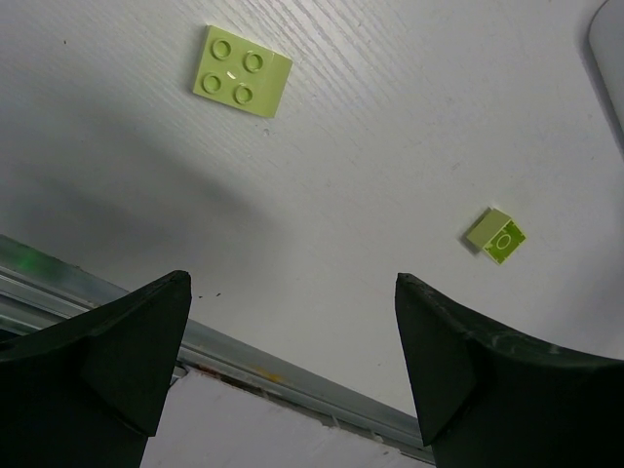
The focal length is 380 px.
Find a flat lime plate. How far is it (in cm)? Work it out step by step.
Position in the image: (243, 70)
Opposite edges: (200, 58), (284, 87)
Span in the image = sqrt((284 - 200)**2 + (87 - 58)**2) = 89 px
Physical span ~ 4.6 cm
Depth = focal length * physical span / span in the image = 380 * 4.6 / 89 = 19.6 cm
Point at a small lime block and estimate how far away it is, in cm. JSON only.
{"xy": [496, 237], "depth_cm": 29.8}
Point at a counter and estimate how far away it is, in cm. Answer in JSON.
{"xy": [390, 146], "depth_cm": 25.2}
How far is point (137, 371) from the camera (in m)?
0.104
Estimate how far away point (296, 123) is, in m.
0.225
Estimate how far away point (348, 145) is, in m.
0.243
